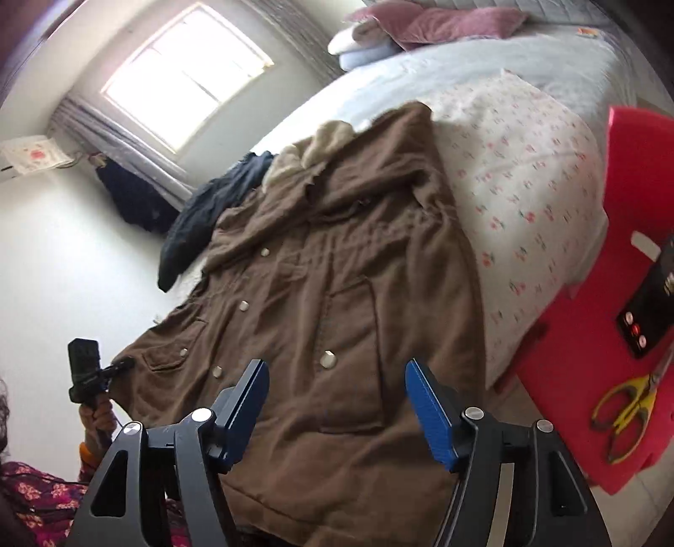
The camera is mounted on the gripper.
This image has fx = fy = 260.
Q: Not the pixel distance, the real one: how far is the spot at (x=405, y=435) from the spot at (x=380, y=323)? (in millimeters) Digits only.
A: 94
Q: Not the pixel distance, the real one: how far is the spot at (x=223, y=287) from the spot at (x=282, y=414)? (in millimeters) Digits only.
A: 321
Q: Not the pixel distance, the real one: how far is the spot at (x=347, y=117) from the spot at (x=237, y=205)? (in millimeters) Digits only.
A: 426
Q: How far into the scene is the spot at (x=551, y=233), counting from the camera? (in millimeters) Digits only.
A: 183
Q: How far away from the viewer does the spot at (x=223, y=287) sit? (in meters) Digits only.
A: 0.462
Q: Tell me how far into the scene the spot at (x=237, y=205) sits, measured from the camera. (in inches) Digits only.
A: 26.8
